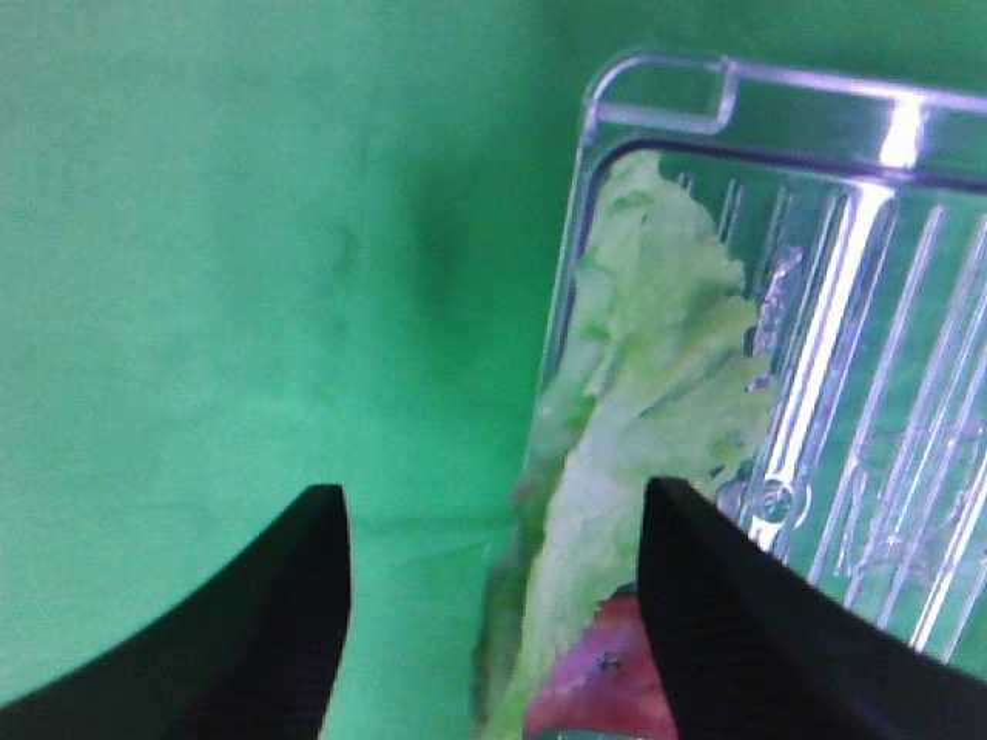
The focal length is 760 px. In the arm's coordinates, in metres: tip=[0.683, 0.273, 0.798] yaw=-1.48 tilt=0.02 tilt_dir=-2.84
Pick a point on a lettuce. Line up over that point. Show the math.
Lettuce: at (645, 400)
Spot straight below the gripper: (485, 369)
Error right in the image ≈ 0.035 m
Error up in the image ≈ 0.000 m
Image right, in the arm's axes = (cos(yaw), sin(yaw)) = (cos(-1.48), sin(-1.48)) = (0.091, -0.996)
Image up, in the arm's axes = (-sin(yaw), cos(yaw)) = (0.996, 0.091)
Move = error right × image right + error up × image up = 0.035 × (0.091, -0.996) + 0.000 × (0.996, 0.091) = (0.003, -0.035) m
New position = tip + move = (0.683, 0.273) + (0.003, -0.035) = (0.686, 0.238) m
Length of the move = √(0.003² + (-0.035)²) = 0.035 m
Lined up before moving (within 0.02 m)? 0.035 ≥ 0.02, so no
